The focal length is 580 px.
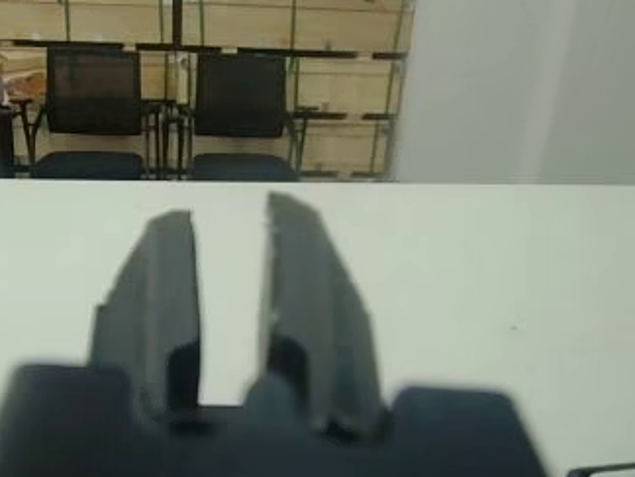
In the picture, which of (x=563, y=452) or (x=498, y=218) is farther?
(x=498, y=218)

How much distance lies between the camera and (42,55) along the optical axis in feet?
8.04

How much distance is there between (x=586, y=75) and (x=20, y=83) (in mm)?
2467

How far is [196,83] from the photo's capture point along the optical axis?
8.377ft

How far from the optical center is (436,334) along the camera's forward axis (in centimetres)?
34.2

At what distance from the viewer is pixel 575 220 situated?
0.61 m

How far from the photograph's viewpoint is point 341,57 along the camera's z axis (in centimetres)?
281.8

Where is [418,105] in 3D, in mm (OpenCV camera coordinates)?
(460, -619, 2850)

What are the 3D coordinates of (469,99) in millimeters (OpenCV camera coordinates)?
(679, -631, 2826)

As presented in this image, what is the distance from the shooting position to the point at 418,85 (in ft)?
9.26

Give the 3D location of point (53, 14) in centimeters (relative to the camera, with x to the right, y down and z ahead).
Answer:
(-115.9, -99.2, 246.3)

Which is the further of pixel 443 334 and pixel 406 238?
pixel 406 238

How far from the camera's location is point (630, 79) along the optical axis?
2.78 metres

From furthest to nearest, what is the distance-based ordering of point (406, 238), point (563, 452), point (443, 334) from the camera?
point (406, 238)
point (443, 334)
point (563, 452)

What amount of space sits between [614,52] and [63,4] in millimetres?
2394

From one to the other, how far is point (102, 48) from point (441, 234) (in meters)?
2.34

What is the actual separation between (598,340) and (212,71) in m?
2.41

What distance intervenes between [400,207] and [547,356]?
1.014 feet

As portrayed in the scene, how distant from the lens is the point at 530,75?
278.5cm

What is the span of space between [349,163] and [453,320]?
8.645ft

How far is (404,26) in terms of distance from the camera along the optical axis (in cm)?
283.7

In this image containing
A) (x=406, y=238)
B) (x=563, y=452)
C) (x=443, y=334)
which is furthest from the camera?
(x=406, y=238)
